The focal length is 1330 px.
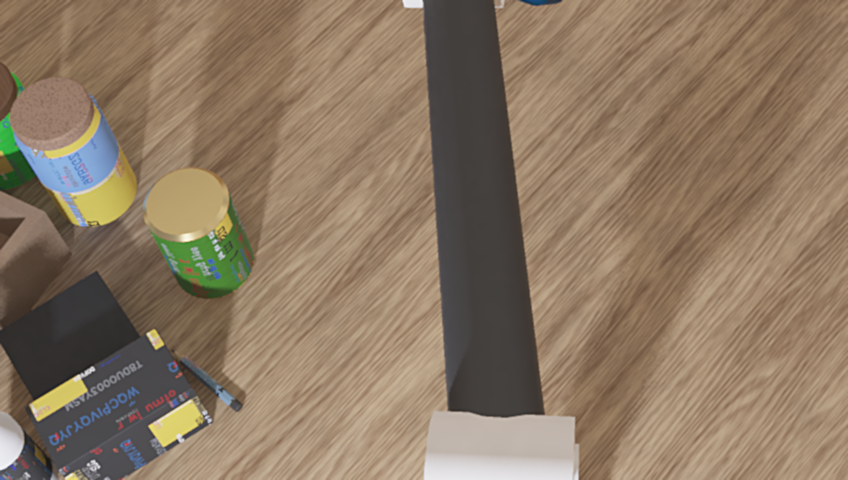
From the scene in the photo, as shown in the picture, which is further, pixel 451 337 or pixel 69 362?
pixel 69 362

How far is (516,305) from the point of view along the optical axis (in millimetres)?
682

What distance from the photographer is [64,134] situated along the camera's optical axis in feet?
3.708

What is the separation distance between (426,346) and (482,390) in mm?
510

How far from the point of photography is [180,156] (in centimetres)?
127.9

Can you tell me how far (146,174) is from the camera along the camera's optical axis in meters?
1.272

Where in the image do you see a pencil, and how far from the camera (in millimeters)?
(209, 382), 1143 millimeters

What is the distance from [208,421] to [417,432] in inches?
7.01

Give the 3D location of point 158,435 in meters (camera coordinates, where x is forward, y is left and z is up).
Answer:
(1.095, 0.219, -0.161)

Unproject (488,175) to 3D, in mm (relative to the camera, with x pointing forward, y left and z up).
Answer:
(742, -36, 36)

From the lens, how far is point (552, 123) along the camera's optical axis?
49.45 inches

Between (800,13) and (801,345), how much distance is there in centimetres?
36.0

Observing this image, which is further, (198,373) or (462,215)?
(198,373)

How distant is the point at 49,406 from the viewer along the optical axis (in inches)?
42.35

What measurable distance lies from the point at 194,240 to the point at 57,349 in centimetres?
16.0

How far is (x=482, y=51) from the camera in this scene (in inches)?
32.23

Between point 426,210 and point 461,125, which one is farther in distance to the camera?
point 426,210

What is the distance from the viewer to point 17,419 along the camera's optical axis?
1.153 m
